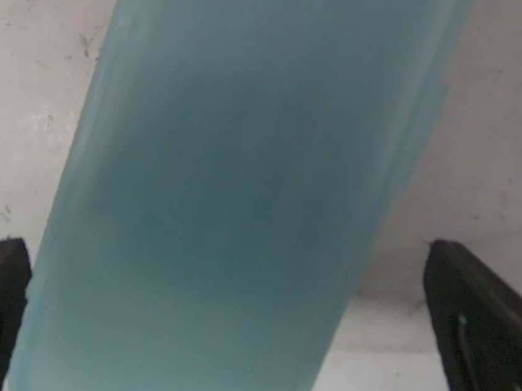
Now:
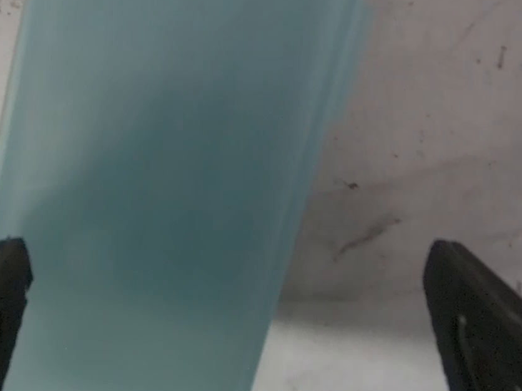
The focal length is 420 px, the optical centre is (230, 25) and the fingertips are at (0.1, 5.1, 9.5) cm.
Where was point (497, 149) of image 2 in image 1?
out of view
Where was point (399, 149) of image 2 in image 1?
[480, 211]
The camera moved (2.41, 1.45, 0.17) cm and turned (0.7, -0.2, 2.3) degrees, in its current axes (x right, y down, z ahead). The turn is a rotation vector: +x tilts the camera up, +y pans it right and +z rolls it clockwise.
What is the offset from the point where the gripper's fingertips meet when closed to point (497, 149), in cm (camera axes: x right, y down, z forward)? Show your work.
Same point in image 1: out of view, so can't triangulate
Depth by eye ~ 10.4 cm
Right of the camera ~ 6.6 cm
Down from the camera ~ 2.9 cm
From the fingertips = (right, down, depth) - fingertips = (6.6, 2.9, 10.4) - (0.1, 5.1, 9.5) = (6.5, -2.2, 0.9) cm
Between the fingers? no
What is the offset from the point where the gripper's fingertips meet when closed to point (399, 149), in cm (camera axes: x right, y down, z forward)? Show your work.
Same point in image 1: (480, 211)
Lens distortion: small
With the camera's turn undone = (480, 211) rotated by (-0.7, 0.2, -2.3) degrees = (491, 207)
Shift in x = 491 - 399 = 92 px
Pixels from centre = 491 - 230 = 261 px
Depth = (focal length * move right - pixels from centre * move ahead) / shift = (420 * 2.41 - 261 * 0.17) / 92 = (1012.2 - 44.37) / 92 = 967.83 / 92 = 10.5 cm
Right of the camera ~ 4.2 cm
Down from the camera ~ 2.9 cm
From the fingertips = (right, down, depth) - fingertips = (4.2, 2.9, 10.5) - (0.1, 5.1, 9.5) = (4.1, -2.2, 1.0) cm
Between the fingers? no
